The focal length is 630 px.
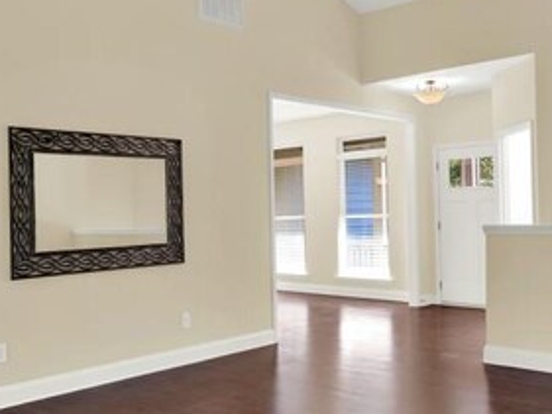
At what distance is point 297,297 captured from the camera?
9347 millimetres

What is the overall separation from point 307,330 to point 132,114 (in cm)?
312

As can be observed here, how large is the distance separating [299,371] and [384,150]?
4534 mm

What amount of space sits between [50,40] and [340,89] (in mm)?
3349

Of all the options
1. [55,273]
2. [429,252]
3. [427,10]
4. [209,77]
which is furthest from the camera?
[429,252]

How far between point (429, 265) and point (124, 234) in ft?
16.0

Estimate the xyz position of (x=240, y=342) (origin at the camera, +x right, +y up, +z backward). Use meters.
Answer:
(-0.33, -1.23, -5.70)

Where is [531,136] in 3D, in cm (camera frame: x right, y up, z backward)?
(244, 68, -617)

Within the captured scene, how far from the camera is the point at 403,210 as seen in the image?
8586 millimetres

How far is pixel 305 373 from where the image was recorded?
497 cm

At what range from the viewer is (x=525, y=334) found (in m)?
5.13

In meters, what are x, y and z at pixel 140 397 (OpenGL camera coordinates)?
(-0.95, -1.33, -4.36)

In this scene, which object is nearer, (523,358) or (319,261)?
(523,358)

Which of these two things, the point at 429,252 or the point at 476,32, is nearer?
the point at 476,32

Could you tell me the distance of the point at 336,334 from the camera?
21.4 ft

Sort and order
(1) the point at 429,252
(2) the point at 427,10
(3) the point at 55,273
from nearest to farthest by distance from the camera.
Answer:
(3) the point at 55,273 < (2) the point at 427,10 < (1) the point at 429,252

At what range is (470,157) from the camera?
8.21 m

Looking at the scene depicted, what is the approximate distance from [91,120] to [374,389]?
2.83 m

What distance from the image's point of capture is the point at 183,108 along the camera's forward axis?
208 inches

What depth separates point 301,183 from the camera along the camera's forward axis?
9809 millimetres

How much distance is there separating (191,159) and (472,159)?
170 inches

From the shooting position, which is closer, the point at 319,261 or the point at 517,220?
the point at 517,220

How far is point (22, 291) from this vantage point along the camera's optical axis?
14.0 ft
